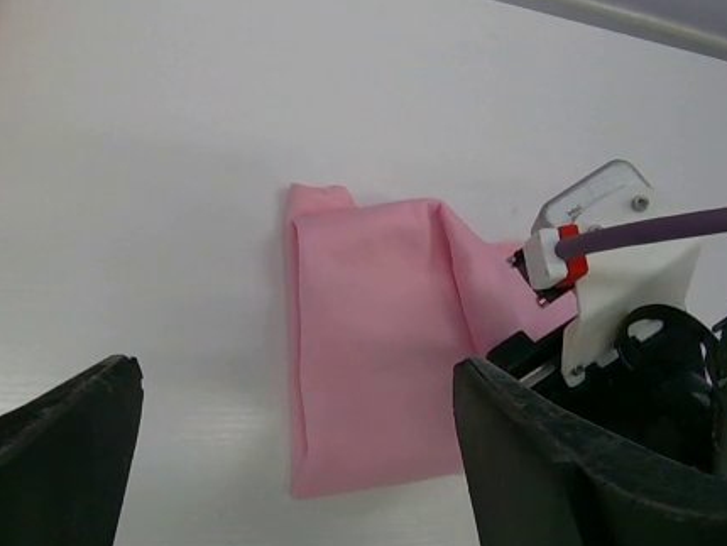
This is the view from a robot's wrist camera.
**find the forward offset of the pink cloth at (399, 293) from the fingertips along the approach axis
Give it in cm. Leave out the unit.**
19.5

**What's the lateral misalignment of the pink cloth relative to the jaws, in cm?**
right: 5.6

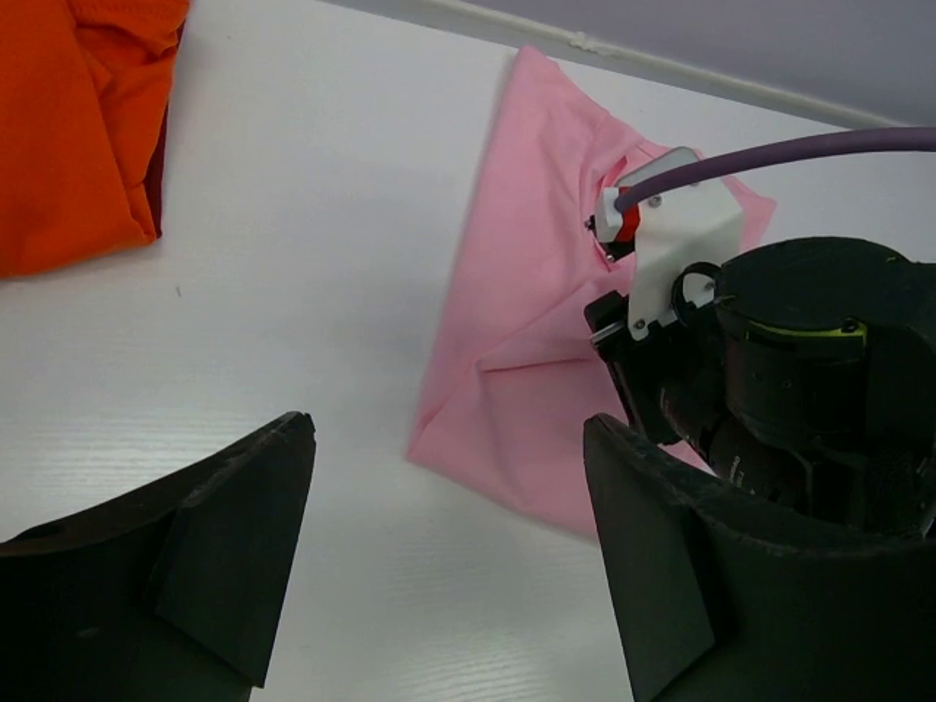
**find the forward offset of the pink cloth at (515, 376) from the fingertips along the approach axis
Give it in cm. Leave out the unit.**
16.7

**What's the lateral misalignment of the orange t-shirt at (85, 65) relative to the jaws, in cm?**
left: 20.5

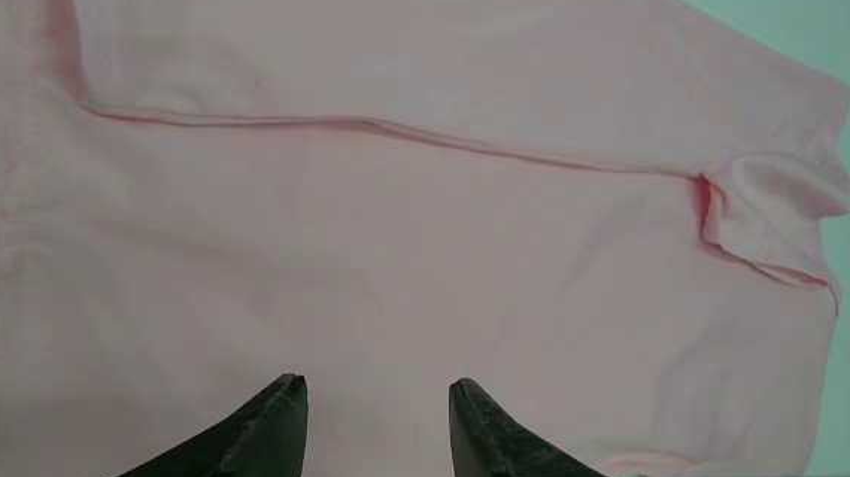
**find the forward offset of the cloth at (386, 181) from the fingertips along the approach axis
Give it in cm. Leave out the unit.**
14.0

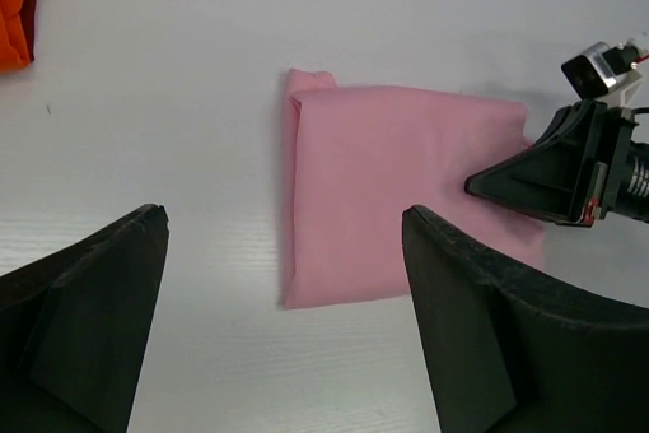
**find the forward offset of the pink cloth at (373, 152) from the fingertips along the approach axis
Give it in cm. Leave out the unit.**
18.0

